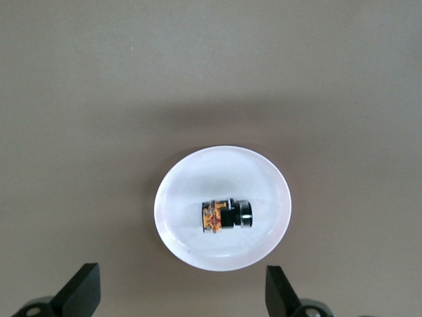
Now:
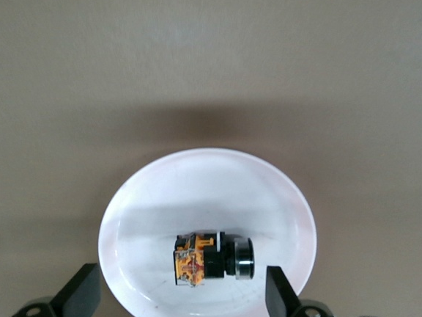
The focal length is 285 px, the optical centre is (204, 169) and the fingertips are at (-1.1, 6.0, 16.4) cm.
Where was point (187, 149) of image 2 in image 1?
[207, 146]
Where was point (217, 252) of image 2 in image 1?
[229, 210]
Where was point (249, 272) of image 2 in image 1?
[249, 222]
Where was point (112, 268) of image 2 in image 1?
[161, 225]
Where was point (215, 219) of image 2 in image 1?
[227, 190]
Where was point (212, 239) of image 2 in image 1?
[225, 203]
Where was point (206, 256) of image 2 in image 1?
[222, 213]
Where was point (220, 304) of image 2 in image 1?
[231, 249]
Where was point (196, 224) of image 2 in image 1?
[214, 193]
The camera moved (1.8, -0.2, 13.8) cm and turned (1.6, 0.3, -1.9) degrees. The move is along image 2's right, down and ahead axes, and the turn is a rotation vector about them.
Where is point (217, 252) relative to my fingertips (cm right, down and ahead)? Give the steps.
In image 1: (229, 210)
Lens distortion: small
Without the rotation = (229, 210) rotated by (-1.6, -0.3, 1.9) degrees = (226, 219)
Shift in y = 219 - 252 = -33 px
Pixels from centre = 219 - 169 = 50 px
Depth = (focal length × move down - pixels from centre × move ahead) / shift = (285 × (-0.2) - 50 × 13.8) / (-33) = (-57 - 690) / (-33) = -747 / (-33) = 22.6 cm
Right of the camera = (x - centre x) × depth / focal length = (217 - 204) × 22.6 / 285 = 1.0 cm
Down from the camera = (y - centre y) × depth / focal length = (252 - 169) × 22.6 / 285 = 6.6 cm
From the fingertips = (right, down, depth) - fingertips = (1.0, 6.6, 22.6) - (-1.1, 6.0, 16.4) = (2.1, 0.6, 6.2) cm
Between the fingers? no
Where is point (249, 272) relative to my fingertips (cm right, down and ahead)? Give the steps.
In image 1: (249, 222)
Lens distortion: small
Without the rotation = (249, 222) rotated by (-1.6, -0.3, 1.9) degrees = (246, 232)
Shift in y = 232 - 272 = -40 px
Pixels from centre = 232 - 169 = 63 px
Depth = (focal length × move down - pixels from centre × move ahead) / shift = (285 × (-0.2) - 63 × 13.8) / (-40) = (-57 - 869.4) / (-40) = -926.4 / (-40) = 23.2 cm
Right of the camera = (x - centre x) × depth / focal length = (249 - 204) × 23.2 / 285 = 3.7 cm
Down from the camera = (y - centre y) × depth / focal length = (272 - 169) × 23.2 / 285 = 8.4 cm
From the fingertips = (right, down, depth) - fingertips = (3.7, 8.4, 23.2) - (-1.1, 6.0, 16.4) = (4.8, 2.4, 6.8) cm
Between the fingers? no
